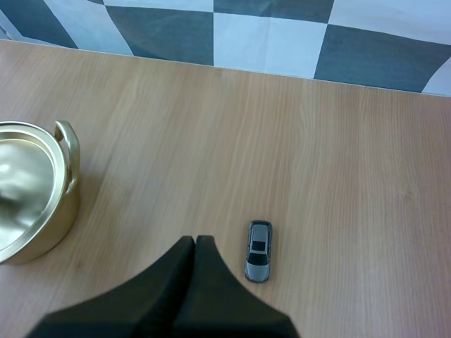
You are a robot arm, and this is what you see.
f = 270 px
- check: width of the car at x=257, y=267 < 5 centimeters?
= yes
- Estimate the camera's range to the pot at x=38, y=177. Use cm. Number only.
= 28.9
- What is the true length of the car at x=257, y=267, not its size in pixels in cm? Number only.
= 6.5
